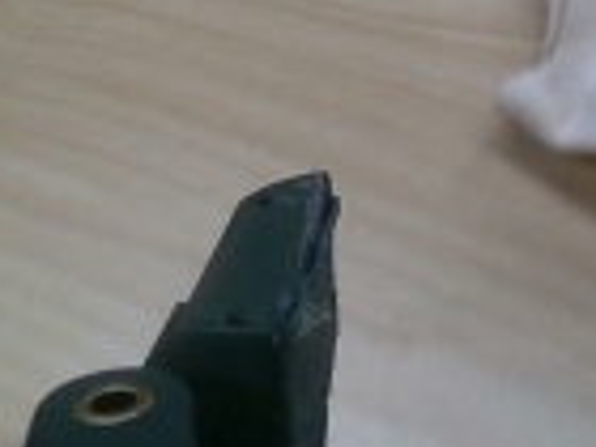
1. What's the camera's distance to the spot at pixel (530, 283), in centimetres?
It's about 17.7 centimetres away.
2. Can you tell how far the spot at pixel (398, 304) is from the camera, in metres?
The camera is 0.181 metres from the spot at pixel (398, 304).
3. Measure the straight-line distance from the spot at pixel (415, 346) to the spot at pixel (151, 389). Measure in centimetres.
Best guess: 10.7 centimetres.
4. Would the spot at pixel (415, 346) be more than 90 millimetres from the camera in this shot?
Yep.
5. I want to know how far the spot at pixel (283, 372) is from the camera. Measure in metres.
0.074 metres.
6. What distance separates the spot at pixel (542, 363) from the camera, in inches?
It's 6.6 inches away.
